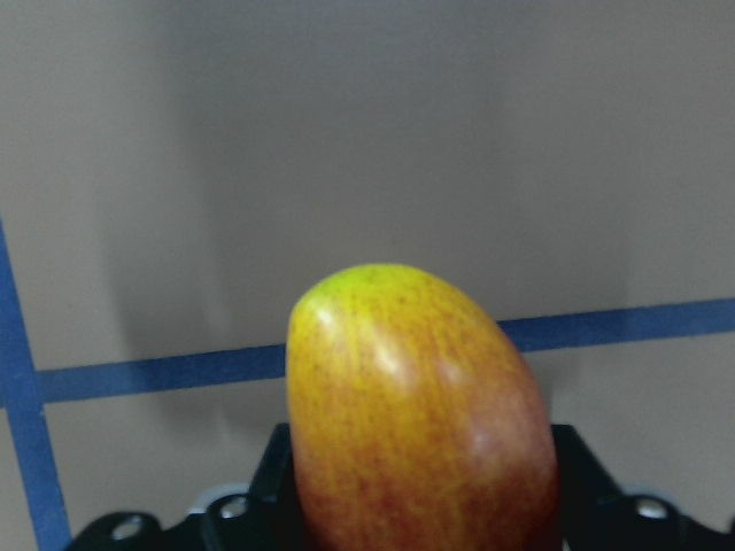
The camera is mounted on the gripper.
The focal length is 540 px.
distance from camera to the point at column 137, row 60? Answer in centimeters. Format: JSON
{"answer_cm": 14.7}

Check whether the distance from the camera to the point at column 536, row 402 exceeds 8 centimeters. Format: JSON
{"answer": true}

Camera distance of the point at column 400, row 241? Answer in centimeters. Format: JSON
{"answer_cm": 16.1}

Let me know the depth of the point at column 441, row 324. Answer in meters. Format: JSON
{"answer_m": 0.126}

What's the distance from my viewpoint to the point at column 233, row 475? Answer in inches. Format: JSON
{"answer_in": 6.9}

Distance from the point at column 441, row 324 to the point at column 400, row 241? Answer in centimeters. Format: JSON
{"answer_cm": 4.2}

